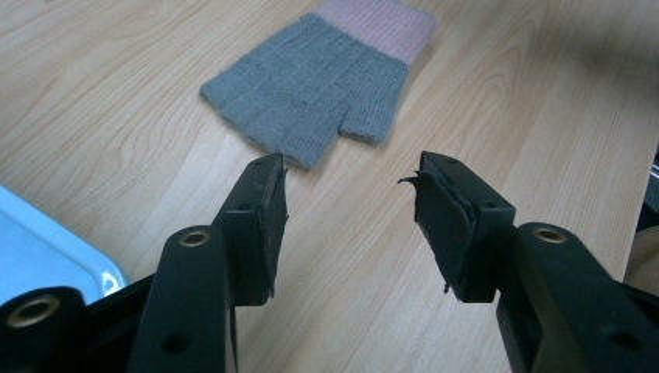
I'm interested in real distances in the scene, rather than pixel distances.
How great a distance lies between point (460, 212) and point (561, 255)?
0.02m

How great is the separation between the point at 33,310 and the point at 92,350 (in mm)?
12

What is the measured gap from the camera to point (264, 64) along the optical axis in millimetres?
225

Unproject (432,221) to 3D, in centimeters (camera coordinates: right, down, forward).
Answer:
(3.1, 1.0, 9.8)

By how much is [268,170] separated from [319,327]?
100 mm

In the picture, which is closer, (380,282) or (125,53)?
(380,282)

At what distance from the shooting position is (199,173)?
195 millimetres

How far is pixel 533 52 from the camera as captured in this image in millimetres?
269

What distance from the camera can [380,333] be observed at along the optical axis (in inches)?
6.60

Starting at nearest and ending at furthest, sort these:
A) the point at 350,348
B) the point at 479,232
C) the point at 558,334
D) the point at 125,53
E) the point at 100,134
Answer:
the point at 558,334, the point at 479,232, the point at 350,348, the point at 100,134, the point at 125,53

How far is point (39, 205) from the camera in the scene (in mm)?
177

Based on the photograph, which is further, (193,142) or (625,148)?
(625,148)

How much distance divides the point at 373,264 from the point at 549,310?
0.13 m

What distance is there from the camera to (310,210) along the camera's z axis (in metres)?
0.19

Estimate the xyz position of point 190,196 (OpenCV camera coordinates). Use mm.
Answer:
(-77, 6, 188)

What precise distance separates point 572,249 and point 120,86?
0.25 meters

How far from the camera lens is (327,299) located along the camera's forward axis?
0.17m

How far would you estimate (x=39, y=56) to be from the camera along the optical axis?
0.22 m

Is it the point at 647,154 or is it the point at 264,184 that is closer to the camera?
the point at 264,184

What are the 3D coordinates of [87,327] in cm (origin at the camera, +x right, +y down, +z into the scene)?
(-4.5, 2.6, 6.2)

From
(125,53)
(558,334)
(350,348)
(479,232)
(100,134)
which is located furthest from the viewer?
(125,53)

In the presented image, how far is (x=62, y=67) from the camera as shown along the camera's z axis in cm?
21.6

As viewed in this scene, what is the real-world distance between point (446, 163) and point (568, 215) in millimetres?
160
